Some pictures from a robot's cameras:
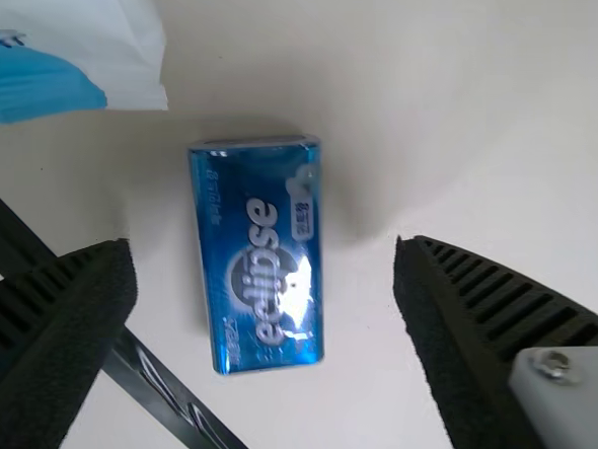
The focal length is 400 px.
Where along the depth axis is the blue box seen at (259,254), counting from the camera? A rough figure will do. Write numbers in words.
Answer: Five inches.
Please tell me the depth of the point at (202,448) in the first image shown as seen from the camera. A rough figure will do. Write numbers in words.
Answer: Seven inches.
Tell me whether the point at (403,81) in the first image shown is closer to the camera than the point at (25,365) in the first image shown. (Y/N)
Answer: N.
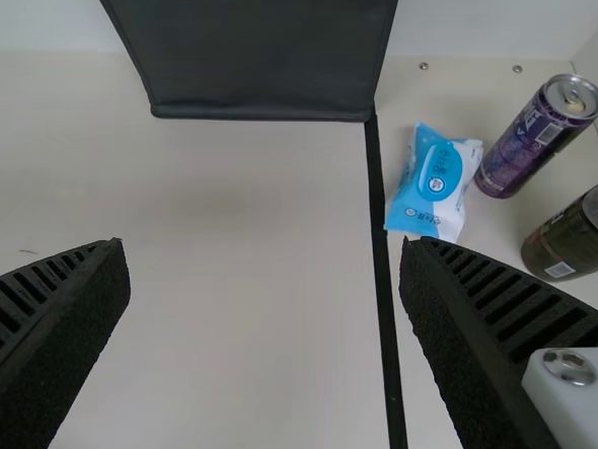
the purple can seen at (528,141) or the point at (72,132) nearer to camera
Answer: The purple can seen at (528,141).
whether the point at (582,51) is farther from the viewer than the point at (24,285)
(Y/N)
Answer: Y.
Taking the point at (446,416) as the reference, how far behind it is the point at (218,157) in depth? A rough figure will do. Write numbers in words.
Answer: Five inches.
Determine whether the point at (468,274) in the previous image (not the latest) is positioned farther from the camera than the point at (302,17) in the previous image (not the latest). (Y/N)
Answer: N.
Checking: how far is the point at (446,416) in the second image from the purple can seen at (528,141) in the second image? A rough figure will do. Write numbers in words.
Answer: Twelve inches.
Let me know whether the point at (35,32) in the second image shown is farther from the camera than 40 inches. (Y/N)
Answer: N.
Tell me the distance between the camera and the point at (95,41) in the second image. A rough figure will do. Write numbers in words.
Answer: Twenty-three inches.
